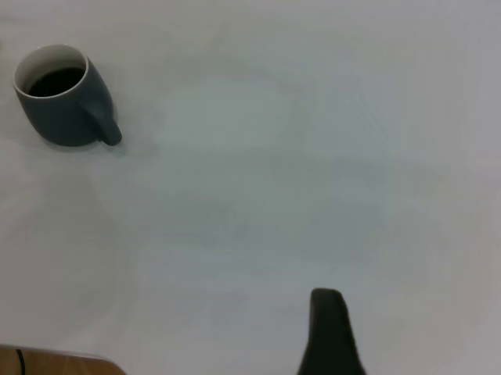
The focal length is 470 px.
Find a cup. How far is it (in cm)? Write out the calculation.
Position in the image: (59, 109)
Edge pixels: (40, 48), (87, 143)
Size in pixels = sqrt((87 - 40)**2 + (143 - 48)**2) = 106 px
Actual size ~ 12.0 cm
Depth = focal length * actual size / size in pixels = 470 * 12.0 / 106 = 53.2 cm
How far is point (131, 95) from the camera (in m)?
0.623
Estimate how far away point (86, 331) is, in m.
0.474
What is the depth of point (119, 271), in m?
0.505
